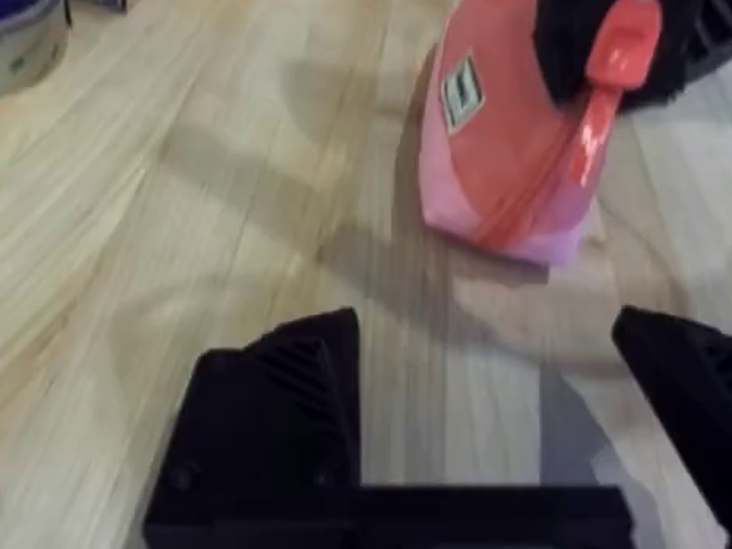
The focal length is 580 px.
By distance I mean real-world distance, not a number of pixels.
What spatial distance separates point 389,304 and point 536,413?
7.2 centimetres

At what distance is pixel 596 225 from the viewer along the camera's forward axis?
0.32 m

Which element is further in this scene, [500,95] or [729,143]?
[729,143]

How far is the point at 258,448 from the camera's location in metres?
0.11

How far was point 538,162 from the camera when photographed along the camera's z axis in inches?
8.24

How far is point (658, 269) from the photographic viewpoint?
0.31 m

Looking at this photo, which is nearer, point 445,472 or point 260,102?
point 445,472

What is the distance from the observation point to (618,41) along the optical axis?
175 mm

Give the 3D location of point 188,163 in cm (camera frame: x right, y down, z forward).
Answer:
(-7.7, -4.8, 25.1)

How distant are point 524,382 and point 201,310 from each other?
5.15 inches

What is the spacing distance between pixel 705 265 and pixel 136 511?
31.4cm

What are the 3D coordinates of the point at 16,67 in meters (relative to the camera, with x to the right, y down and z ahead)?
(-0.145, -0.086, 0.237)

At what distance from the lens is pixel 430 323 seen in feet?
0.78

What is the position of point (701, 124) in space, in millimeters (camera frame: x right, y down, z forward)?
(252, -113, 439)

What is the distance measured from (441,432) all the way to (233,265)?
102mm

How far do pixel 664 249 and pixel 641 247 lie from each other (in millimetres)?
17

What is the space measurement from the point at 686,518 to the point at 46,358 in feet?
0.77

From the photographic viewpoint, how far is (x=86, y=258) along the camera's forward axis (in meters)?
0.21

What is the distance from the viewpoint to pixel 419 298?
246 mm

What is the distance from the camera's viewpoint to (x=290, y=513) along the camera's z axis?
3.79 inches

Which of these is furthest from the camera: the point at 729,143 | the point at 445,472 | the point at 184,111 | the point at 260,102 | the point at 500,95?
the point at 729,143

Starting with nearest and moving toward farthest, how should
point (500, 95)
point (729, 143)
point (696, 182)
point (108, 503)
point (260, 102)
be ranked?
point (108, 503) → point (500, 95) → point (260, 102) → point (696, 182) → point (729, 143)
